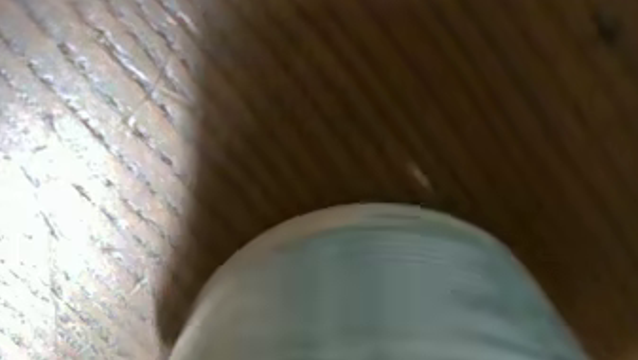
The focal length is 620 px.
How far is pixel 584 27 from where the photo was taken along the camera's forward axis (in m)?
0.091

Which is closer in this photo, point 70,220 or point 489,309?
point 489,309

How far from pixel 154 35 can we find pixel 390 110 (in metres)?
0.037

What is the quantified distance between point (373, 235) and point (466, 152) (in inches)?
0.81

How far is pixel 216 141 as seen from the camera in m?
0.100

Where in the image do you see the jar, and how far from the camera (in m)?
[389, 338], 0.074 m

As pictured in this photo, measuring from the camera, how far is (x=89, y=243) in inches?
4.22

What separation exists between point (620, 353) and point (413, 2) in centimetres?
7.6

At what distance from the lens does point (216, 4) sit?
0.093 m

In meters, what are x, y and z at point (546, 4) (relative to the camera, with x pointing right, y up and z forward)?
(0.033, 0.026, 0.091)

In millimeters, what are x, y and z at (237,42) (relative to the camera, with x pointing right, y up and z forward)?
(-12, 20, 95)

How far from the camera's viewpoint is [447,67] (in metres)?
0.094

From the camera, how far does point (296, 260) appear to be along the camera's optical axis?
93mm

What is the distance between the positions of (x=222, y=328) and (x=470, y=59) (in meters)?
0.054

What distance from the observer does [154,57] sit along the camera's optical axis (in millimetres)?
96

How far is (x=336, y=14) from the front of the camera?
93 millimetres

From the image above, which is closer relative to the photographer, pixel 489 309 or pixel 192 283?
pixel 489 309
